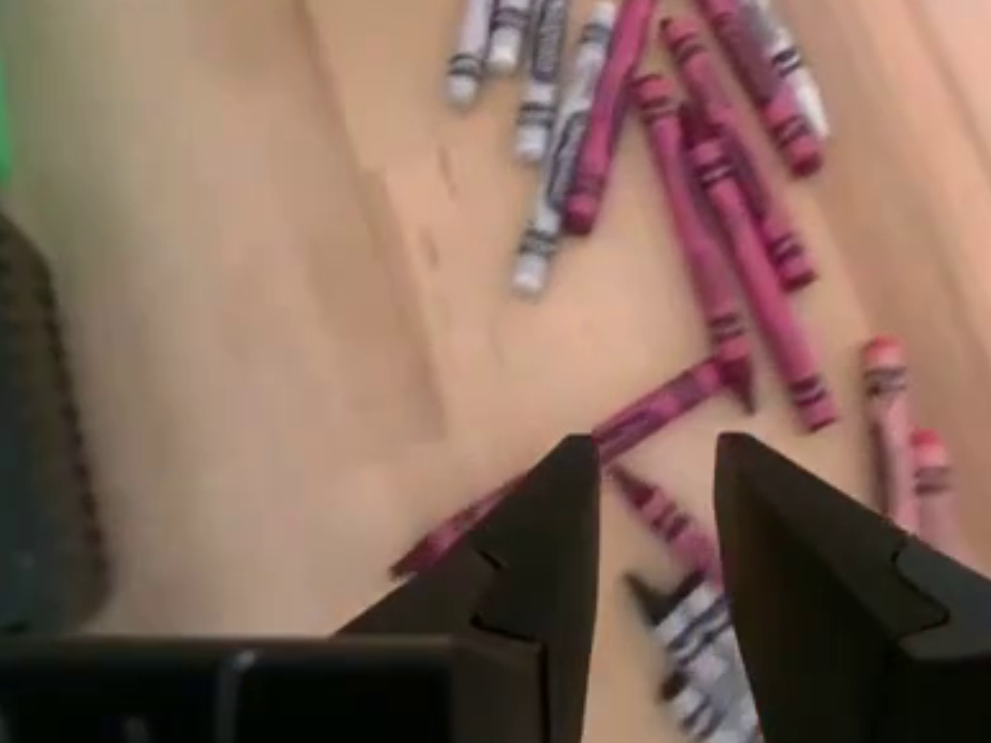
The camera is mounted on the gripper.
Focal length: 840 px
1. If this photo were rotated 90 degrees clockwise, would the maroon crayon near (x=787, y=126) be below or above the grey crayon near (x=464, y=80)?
Below
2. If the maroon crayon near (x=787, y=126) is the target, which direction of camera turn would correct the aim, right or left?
Right
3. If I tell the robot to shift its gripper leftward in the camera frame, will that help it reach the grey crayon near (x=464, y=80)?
Yes
